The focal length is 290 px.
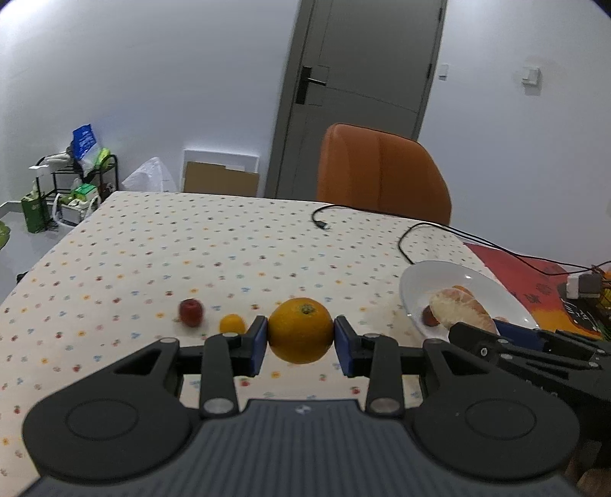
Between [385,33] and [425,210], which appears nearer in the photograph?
[425,210]

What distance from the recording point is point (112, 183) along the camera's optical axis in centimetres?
150.1

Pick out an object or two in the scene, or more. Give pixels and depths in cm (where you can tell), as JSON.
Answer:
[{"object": "black cable", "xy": [400, 246]}, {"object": "small yellow-orange fruit", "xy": [232, 323], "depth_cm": 22.6}, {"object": "plate", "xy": [439, 266], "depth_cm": 34.3}, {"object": "small red fruit", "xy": [191, 312], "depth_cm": 23.0}, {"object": "large orange", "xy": [301, 331], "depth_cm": 13.4}, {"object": "orange chair", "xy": [382, 172], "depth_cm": 72.0}]

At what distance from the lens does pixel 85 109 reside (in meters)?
1.24

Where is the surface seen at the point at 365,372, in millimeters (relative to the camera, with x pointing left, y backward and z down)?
(-24, -103, 45)

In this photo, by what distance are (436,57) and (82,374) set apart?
2.04 metres

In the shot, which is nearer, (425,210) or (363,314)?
(363,314)

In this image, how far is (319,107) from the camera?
1483 millimetres

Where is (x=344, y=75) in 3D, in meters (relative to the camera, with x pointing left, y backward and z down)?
(-0.237, -1.389, -1.041)

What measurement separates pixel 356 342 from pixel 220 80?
1.67m

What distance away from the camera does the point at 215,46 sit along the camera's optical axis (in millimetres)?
1219

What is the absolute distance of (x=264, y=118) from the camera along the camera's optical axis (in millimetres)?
1493

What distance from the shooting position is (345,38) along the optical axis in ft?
4.15

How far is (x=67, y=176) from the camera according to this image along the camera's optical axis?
136.7 centimetres

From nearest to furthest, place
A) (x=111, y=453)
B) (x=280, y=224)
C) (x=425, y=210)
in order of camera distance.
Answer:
1. (x=111, y=453)
2. (x=280, y=224)
3. (x=425, y=210)

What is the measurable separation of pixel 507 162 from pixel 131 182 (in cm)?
186.2

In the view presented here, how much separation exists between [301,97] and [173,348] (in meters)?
1.65

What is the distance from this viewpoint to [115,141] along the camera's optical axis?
1403 mm
